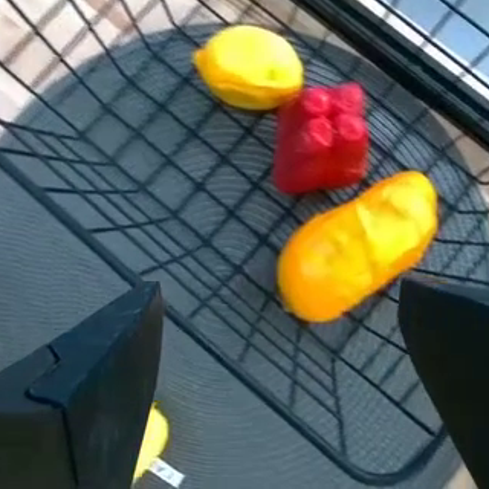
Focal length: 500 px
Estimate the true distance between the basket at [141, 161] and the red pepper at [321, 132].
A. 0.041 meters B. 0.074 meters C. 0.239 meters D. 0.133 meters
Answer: D
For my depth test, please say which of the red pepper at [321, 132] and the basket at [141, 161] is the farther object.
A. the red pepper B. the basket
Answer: B
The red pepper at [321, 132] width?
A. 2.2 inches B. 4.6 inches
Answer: A
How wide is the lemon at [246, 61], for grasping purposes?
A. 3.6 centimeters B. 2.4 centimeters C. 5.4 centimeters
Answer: C
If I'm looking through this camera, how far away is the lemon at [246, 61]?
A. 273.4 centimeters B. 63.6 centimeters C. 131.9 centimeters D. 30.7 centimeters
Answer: D
